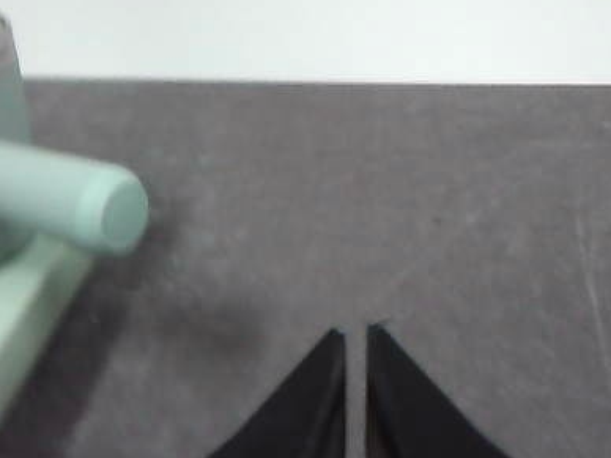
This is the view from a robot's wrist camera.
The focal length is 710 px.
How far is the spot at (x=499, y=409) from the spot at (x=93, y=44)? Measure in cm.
roughly 56.0 cm
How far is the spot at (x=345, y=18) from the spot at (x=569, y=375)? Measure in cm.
roughly 44.8 cm
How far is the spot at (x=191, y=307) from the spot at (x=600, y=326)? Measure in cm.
roughly 21.6 cm
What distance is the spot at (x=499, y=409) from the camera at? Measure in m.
0.318 m.
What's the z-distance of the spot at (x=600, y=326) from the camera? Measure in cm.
Roughly 36.7 cm.
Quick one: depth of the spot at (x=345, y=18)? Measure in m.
Estimated at 0.679 m.
